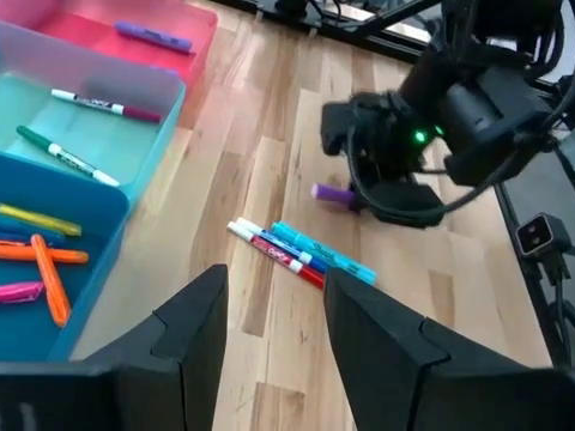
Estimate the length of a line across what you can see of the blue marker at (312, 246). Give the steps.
Physical span ≈ 12.2 cm
Opposite edges: (272, 225), (374, 280)
Span in pixels = sqrt((374 - 272)^2 + (280 - 225)^2) = 116 px
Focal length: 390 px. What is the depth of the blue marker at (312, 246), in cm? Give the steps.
Distance = focal length * physical span / span in pixels = 390 * 12.2 / 116 = 41.0 cm
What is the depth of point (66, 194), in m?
0.348
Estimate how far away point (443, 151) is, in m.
0.588
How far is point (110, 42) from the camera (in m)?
0.580
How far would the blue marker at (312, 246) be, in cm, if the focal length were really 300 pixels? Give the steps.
Distance = focal length * physical span / span in pixels = 300 * 12.2 / 116 = 31.6 cm
